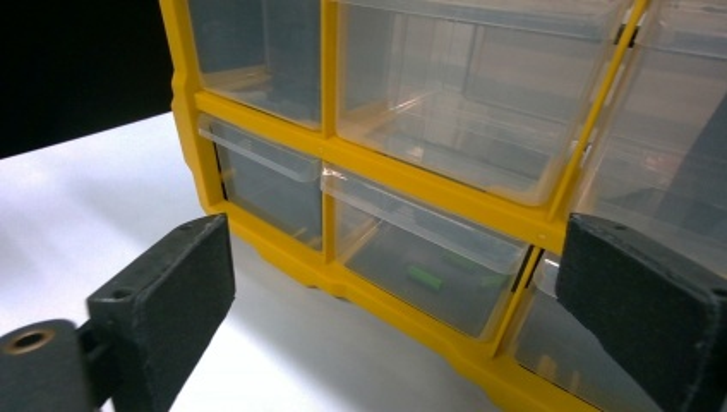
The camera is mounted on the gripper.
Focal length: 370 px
Query: I'd like the distance from the camera to the surface at (426, 139). [cm]
Result: about 17.5 centimetres
Query: I want to know how far the surface at (460, 91) is from the camera. [cm]
Result: about 15.6 centimetres
Query: Camera distance of the surface at (54, 272), in cm?
Result: about 27.6 centimetres
